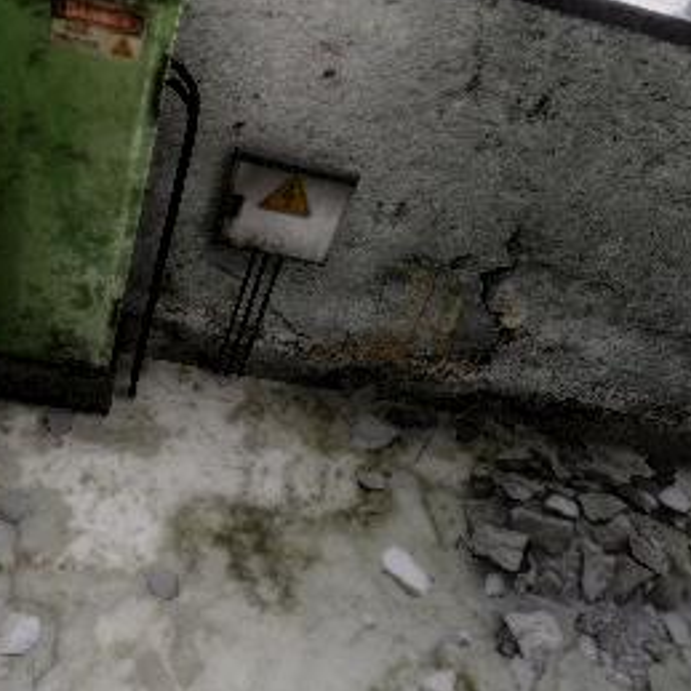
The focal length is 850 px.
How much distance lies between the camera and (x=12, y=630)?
372 centimetres

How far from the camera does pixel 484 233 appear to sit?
15.1ft

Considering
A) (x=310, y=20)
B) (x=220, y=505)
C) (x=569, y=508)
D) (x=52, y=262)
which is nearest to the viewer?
(x=310, y=20)

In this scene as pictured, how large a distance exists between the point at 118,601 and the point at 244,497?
36.1 inches

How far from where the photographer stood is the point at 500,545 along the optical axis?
16.0 ft

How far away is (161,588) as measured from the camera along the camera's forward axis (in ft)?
13.5

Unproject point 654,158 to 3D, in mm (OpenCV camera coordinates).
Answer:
(1500, -932, 4357)

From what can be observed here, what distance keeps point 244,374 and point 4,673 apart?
2.24 meters

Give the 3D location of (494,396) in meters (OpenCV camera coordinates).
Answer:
(0.92, 0.31, 5.58)

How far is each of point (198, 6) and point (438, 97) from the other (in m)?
1.18

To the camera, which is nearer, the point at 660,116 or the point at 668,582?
the point at 660,116

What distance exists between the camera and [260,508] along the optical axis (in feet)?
15.3

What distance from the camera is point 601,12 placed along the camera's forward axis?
3827 mm

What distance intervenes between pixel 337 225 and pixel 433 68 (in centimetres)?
94

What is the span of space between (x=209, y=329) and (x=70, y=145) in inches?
66.8

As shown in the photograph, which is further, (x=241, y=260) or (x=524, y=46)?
(x=241, y=260)

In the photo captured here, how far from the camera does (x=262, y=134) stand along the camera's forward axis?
4079mm

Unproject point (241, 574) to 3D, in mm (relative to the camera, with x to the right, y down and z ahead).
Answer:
(-549, 1157, 4341)

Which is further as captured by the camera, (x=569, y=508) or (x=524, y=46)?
(x=569, y=508)

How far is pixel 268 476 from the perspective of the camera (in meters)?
4.82

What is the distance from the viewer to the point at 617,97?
4.09 metres

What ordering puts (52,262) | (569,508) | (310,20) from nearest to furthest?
(310,20)
(52,262)
(569,508)

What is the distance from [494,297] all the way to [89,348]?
7.47 ft
